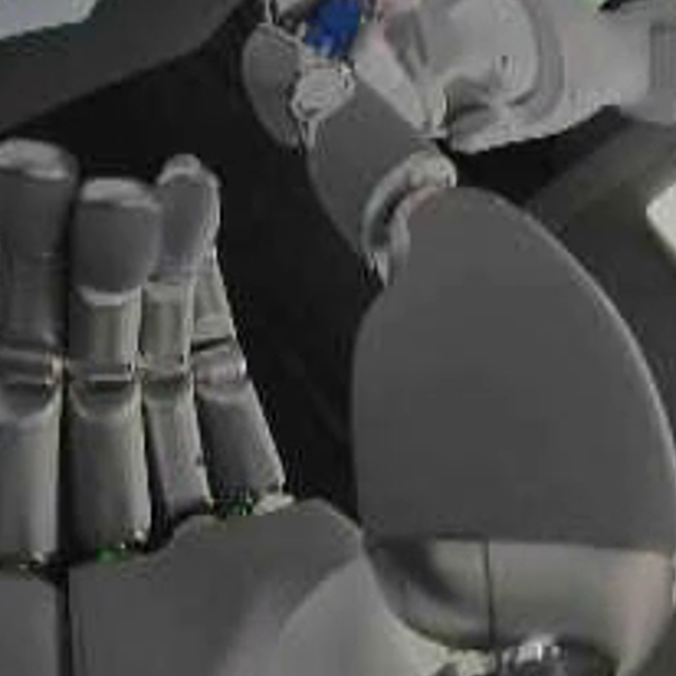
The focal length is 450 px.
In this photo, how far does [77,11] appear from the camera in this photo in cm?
27.1

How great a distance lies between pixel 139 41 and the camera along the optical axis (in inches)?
18.29

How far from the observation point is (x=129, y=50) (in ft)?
1.531

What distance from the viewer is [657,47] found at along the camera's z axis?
39.4 cm

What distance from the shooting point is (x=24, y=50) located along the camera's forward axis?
263 mm

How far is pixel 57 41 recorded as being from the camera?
0.296 m

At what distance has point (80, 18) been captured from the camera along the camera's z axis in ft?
0.933

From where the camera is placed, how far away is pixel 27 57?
0.905ft
